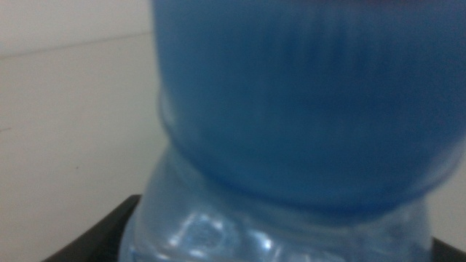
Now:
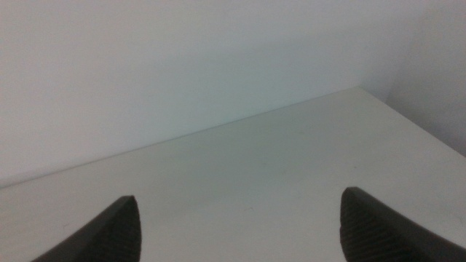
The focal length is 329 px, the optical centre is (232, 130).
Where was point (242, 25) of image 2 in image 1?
out of view
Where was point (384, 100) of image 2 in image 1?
out of view
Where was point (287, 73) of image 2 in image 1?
out of view
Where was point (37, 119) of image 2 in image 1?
out of view
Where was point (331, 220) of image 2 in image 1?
out of view
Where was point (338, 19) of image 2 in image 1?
out of view
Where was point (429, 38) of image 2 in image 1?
out of view
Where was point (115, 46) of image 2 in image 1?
out of view
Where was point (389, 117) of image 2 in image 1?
out of view
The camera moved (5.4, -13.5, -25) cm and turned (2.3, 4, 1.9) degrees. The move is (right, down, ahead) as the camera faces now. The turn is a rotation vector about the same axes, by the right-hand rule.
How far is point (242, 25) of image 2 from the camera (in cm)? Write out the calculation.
Same point in image 1: out of view, so can't triangulate
Estimated depth ≈ 57.7 cm
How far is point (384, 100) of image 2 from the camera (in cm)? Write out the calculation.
Same point in image 1: out of view, so can't triangulate
Estimated depth ≈ 97.1 cm
